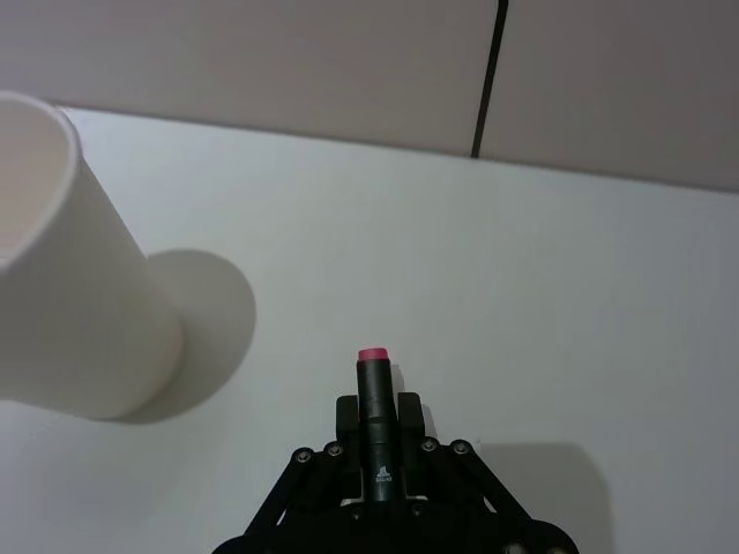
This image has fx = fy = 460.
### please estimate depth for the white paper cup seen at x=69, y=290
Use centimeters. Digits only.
13.7

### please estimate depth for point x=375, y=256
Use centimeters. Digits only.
26.1

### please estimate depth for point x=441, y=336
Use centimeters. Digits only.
23.8

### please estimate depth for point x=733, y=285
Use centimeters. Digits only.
24.0

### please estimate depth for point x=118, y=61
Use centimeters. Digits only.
28.0

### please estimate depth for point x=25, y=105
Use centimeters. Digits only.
14.3

